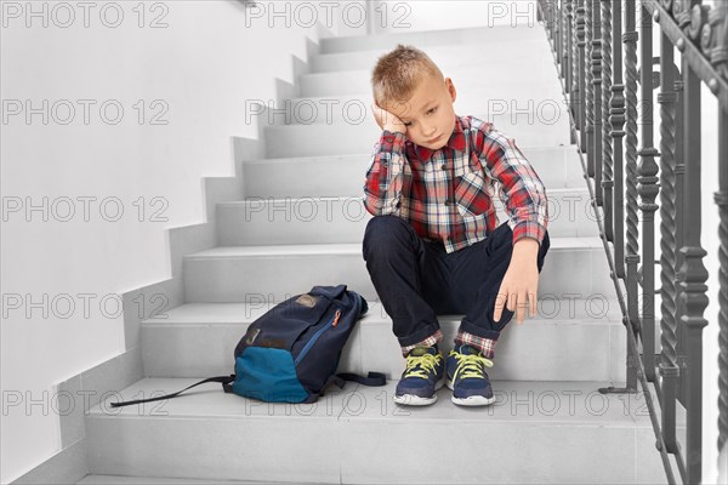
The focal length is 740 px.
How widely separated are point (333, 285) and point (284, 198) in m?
0.69

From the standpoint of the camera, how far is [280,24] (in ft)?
11.1

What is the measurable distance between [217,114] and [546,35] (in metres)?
1.72

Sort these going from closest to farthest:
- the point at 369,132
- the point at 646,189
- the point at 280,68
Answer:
the point at 646,189 < the point at 369,132 < the point at 280,68

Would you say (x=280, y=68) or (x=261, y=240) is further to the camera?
(x=280, y=68)

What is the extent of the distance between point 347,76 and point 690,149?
2.54 m

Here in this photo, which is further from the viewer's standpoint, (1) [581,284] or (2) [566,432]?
(1) [581,284]

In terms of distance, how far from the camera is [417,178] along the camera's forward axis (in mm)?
1771

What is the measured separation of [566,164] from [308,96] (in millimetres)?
1480

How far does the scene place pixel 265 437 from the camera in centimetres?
153

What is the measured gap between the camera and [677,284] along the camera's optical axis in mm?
1052

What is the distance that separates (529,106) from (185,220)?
56.5 inches

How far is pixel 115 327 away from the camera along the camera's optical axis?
1830 mm

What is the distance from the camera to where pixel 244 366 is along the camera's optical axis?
1.65m

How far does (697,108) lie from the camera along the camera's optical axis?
0.88m

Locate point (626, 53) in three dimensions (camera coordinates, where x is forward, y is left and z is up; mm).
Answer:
(1360, -483, 347)

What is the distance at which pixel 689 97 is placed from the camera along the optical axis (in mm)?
875

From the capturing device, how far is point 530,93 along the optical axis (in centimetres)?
301

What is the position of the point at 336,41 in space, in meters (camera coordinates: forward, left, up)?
(3.92, 0.14, 1.06)

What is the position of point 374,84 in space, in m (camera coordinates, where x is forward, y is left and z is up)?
(1.64, -0.02, 0.35)

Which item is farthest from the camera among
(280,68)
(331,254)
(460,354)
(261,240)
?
(280,68)

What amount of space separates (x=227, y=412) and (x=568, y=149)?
1.38 meters

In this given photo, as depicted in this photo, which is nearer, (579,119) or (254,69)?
(579,119)
